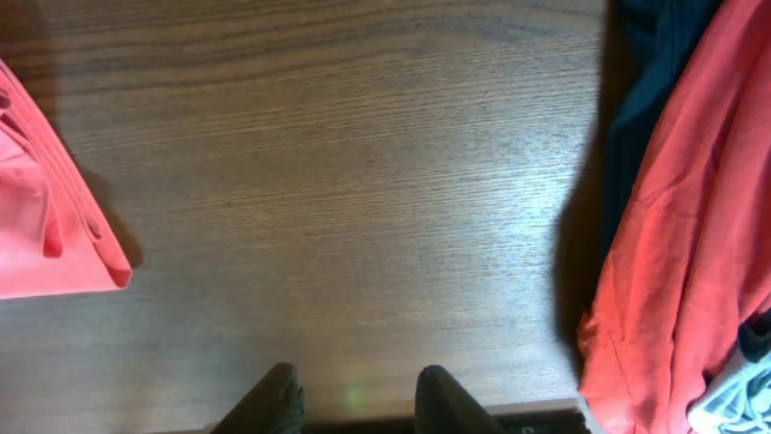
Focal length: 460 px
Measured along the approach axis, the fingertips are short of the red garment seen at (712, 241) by 130 millimeters.
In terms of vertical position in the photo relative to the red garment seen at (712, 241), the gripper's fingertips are further down.
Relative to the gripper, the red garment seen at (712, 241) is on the right.
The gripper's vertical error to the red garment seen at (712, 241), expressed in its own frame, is 33 millimeters down.
